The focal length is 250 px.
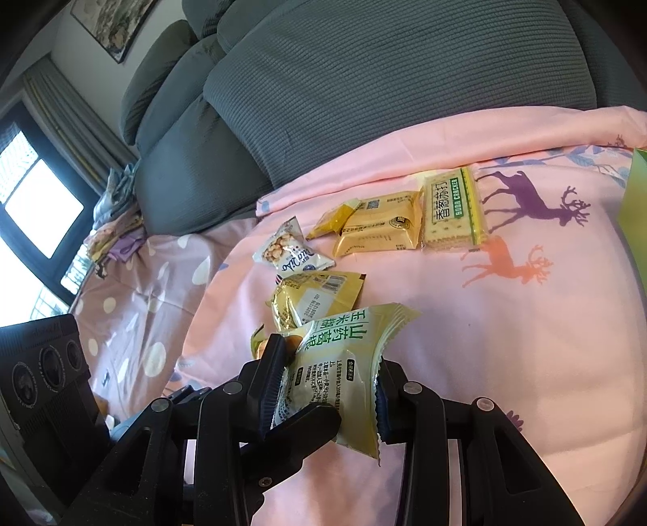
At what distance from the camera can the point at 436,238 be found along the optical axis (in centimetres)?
18.3

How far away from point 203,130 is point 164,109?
33.7 centimetres

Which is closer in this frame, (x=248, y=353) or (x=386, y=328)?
(x=386, y=328)

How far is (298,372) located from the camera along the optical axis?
108mm

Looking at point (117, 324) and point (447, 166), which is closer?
point (447, 166)

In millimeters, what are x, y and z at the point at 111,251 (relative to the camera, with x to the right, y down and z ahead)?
(-806, -94, 700)

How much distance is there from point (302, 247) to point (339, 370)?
16.9 cm

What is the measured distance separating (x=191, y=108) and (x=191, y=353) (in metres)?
0.534

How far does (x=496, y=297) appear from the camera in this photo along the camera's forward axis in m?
0.137

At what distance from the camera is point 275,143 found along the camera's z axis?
1.225 feet

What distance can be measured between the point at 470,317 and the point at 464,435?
96 mm

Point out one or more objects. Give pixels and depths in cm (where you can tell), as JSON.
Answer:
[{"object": "tan packet", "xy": [380, 231], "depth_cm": 21.0}, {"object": "window", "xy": [37, 211]}, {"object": "white peanut packet", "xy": [291, 251], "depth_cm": 24.7}, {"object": "green-edged cracker pack", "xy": [451, 211], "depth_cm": 18.6}, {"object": "crumpled gold packet", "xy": [316, 300], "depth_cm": 19.2}, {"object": "pink deer-print sheet", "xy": [506, 344], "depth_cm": 11.7}]

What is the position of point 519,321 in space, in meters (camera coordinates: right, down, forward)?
(0.124, 0.028, 0.118)

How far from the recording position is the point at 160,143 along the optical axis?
0.558m

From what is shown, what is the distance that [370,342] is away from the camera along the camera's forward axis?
0.100 m

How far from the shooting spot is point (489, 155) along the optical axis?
206mm

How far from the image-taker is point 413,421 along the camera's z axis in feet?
0.217

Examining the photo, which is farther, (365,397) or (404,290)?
(404,290)
